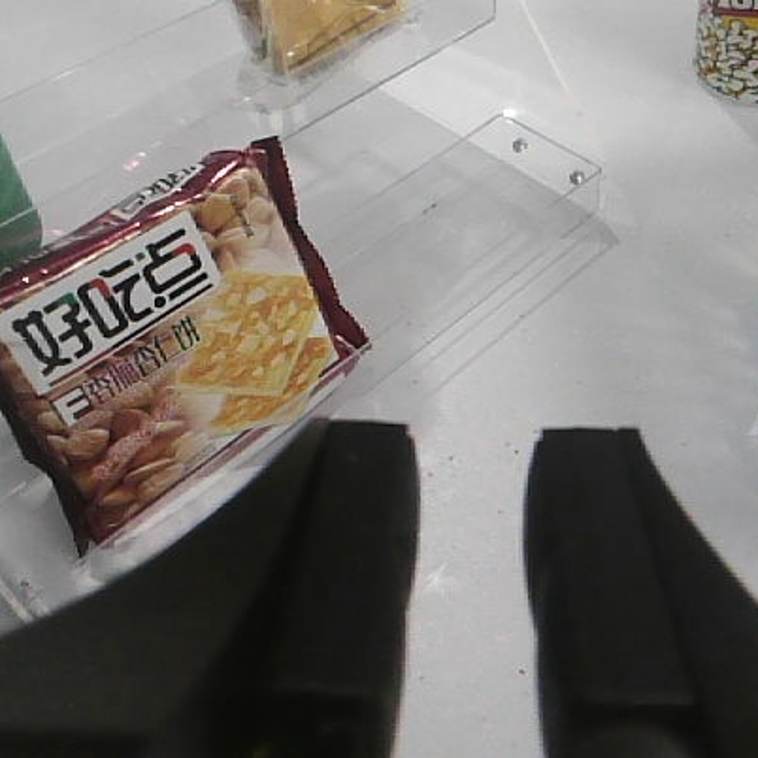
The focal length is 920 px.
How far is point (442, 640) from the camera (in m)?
0.367
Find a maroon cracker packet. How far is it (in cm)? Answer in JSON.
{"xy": [183, 325], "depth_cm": 36.9}
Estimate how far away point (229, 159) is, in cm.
37.6
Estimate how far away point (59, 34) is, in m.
0.686
